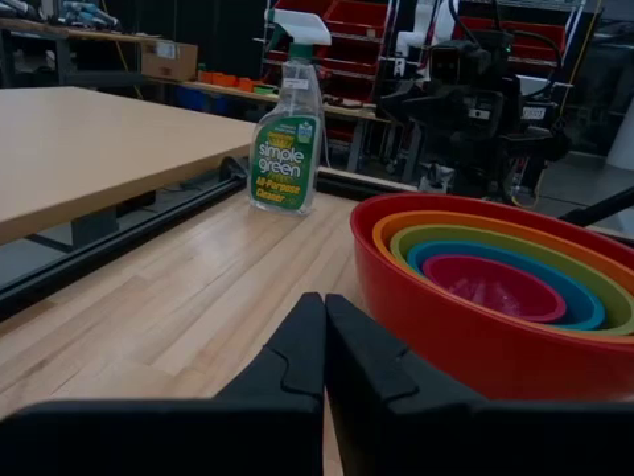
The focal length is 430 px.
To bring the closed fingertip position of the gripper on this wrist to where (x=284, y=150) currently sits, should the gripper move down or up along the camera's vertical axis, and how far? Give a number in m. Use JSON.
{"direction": "up", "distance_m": 0.149}

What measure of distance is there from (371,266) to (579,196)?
3.89 meters

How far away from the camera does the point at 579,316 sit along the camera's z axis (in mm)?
352

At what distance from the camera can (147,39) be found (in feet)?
10.51

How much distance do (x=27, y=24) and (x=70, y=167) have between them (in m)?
3.65

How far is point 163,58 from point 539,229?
3372mm

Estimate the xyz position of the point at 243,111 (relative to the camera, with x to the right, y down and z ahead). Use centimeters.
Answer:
(-60.9, -103.4, 348.9)

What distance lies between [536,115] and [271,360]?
0.80m

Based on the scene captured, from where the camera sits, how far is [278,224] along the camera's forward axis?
2.043 ft

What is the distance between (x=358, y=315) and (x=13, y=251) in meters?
0.49

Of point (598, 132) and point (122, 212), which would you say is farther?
point (598, 132)

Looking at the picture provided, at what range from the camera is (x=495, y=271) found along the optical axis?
420 millimetres

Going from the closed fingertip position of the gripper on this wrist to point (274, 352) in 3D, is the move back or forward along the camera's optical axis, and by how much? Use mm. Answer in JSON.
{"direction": "back", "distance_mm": 38}

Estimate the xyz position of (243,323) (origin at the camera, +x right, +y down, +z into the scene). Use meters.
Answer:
(-0.068, 0.078, 0.390)

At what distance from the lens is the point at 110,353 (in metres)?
0.32

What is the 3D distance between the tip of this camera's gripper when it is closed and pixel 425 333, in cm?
19.7

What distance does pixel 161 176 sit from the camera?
2.126 feet

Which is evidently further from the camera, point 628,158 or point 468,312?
point 628,158

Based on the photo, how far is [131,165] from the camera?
25.35 inches

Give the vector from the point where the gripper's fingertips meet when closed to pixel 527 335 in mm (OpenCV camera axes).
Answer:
(112, 34, 133)

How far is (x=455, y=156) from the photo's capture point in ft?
2.32

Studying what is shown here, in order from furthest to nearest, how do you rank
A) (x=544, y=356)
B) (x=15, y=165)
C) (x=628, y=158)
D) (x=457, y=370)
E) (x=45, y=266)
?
(x=628, y=158) > (x=15, y=165) > (x=45, y=266) > (x=457, y=370) > (x=544, y=356)

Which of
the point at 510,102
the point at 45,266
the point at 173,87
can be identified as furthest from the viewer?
the point at 173,87

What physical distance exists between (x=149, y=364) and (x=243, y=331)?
8.7 centimetres

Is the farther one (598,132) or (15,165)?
(598,132)

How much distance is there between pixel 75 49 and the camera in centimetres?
351.6

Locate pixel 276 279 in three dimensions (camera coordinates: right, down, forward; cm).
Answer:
(-4.6, 4.6, 47.3)
